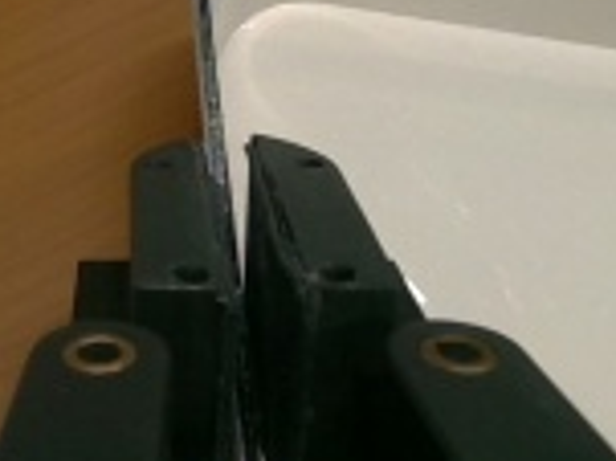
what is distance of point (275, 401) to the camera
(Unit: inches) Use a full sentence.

The camera is separated from point (275, 401) by 3.4 in.

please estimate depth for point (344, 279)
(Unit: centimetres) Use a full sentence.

The depth of point (344, 279) is 8.2 cm.

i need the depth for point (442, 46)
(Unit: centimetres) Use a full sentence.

Point (442, 46) is at a depth of 16.7 cm.

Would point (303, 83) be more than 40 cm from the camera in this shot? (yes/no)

No.

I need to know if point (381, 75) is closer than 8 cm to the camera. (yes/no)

No.

